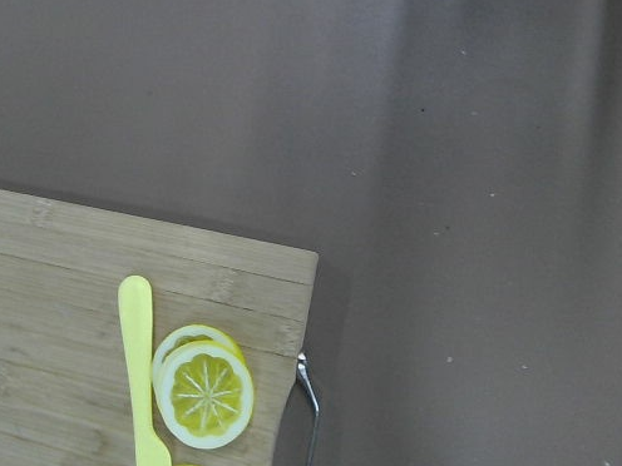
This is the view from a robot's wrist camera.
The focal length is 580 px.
[request] Depth to pixel <69, 9>, please.
[reply] Roughly 40.3 cm.
[request] Determine the distance from pixel <69, 9> to pixel <596, 232>.
[reply] Straight line: 38.1 cm.
[request] Work out how far pixel <287, 375> is from pixel <564, 102>.
[reply] 23.7 cm
[request] So how far away from us is pixel <596, 232> in this picture?
[reply] 34.9 cm or so.
[request] Could you work out the distance between pixel <577, 345> and pixel <494, 328>?
[reply] It's about 4.7 cm.
[request] Range to pixel <577, 345>?
[reply] Roughly 34.8 cm from the viewpoint.
[request] distance camera pixel <564, 102>
[reply] 35.5 cm or so.
[request] What's the depth to pixel <494, 328>?
[reply] Its depth is about 35.4 cm.
